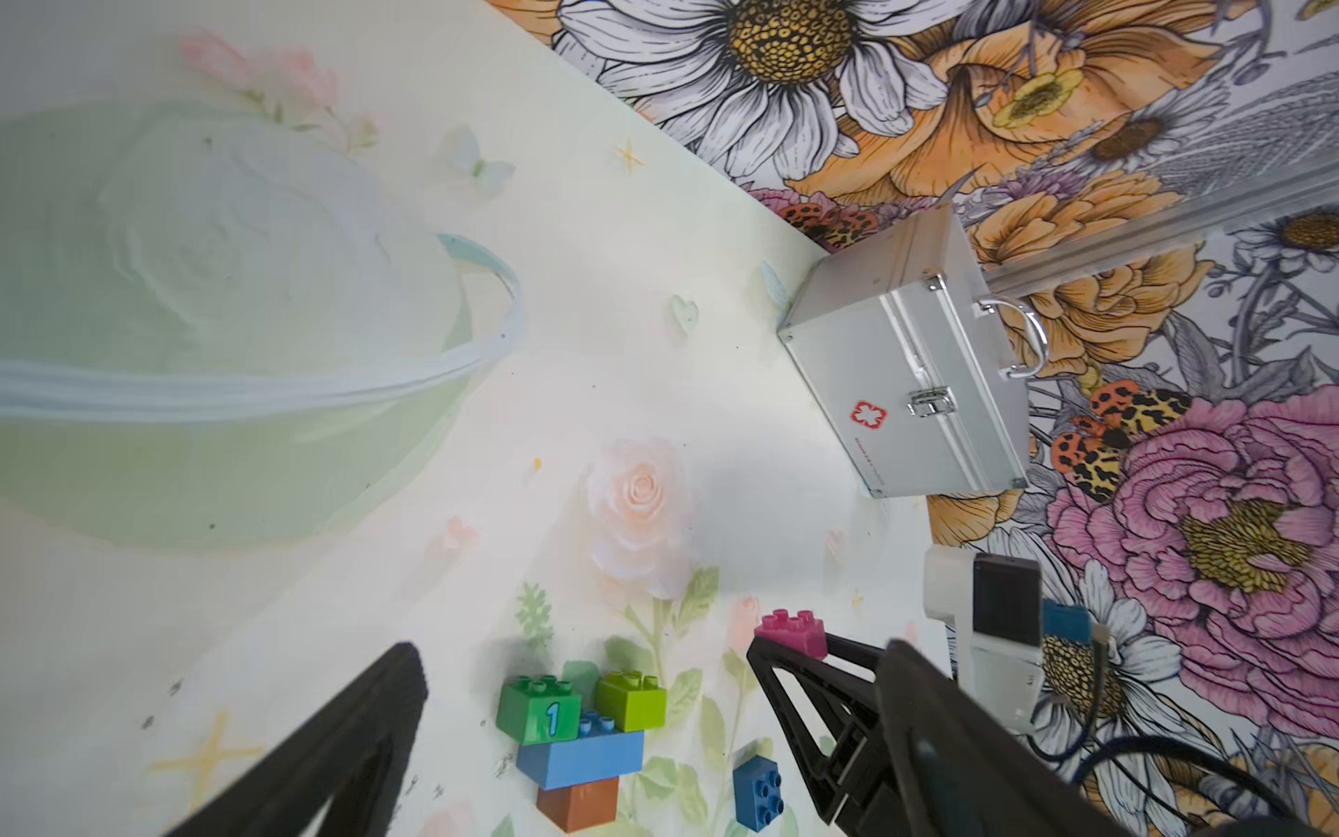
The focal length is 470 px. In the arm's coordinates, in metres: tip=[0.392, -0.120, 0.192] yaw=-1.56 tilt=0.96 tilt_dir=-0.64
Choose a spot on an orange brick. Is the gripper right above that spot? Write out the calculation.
Orange brick: pixel (579, 806)
Where the gripper would land: (405, 585)
Gap right in the picture: about 0.087 m
Gap up in the picture: about -0.105 m
Picture right, in the arm's axes = (cos(yaw), sin(yaw)) = (cos(-1.56), sin(-1.56)) = (0.011, -1.000)
Picture up, in the arm's axes = (-sin(yaw), cos(yaw)) = (1.000, 0.011)
Move = gap right * picture right + gap up * picture up = 0.087 * (0.011, -1.000) + (-0.105) * (1.000, 0.011) = (-0.104, -0.088) m
New position = tip + move = (0.392, -0.120) + (-0.104, -0.088) = (0.288, -0.208) m
Length of the move = sqrt((-0.104)^2 + (-0.088)^2) = 0.136 m
Lined up (within 0.02 m)? 0.136 >= 0.02, so no
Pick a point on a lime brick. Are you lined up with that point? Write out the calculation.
Lime brick: pixel (630, 695)
Where the gripper would land: (405, 585)
Gap right in the picture: about 0.120 m
Gap up in the picture: about -0.063 m
Picture right, in the arm's axes = (cos(yaw), sin(yaw)) = (cos(-1.56), sin(-1.56)) = (0.011, -1.000)
Picture up, in the arm's axes = (-sin(yaw), cos(yaw)) = (1.000, 0.011)
Move = gap right * picture right + gap up * picture up = 0.120 * (0.011, -1.000) + (-0.063) * (1.000, 0.011) = (-0.062, -0.121) m
New position = tip + move = (0.392, -0.120) + (-0.062, -0.121) = (0.330, -0.241) m
Length of the move = sqrt((-0.062)^2 + (-0.121)^2) = 0.136 m
Lined up (within 0.02 m)? 0.136 >= 0.02, so no
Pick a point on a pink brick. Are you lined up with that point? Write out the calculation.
Pink brick: pixel (797, 632)
Where the gripper would land: (405, 585)
Gap right in the picture: about 0.194 m
Gap up in the picture: about -0.031 m
Picture right, in the arm's axes = (cos(yaw), sin(yaw)) = (cos(-1.56), sin(-1.56)) = (0.011, -1.000)
Picture up, in the arm's axes = (-sin(yaw), cos(yaw)) = (1.000, 0.011)
Move = gap right * picture right + gap up * picture up = 0.194 * (0.011, -1.000) + (-0.031) * (1.000, 0.011) = (-0.029, -0.194) m
New position = tip + move = (0.392, -0.120) + (-0.029, -0.194) = (0.363, -0.314) m
Length of the move = sqrt((-0.029)^2 + (-0.194)^2) = 0.196 m
Lined up (within 0.02 m)? 0.196 >= 0.02, so no
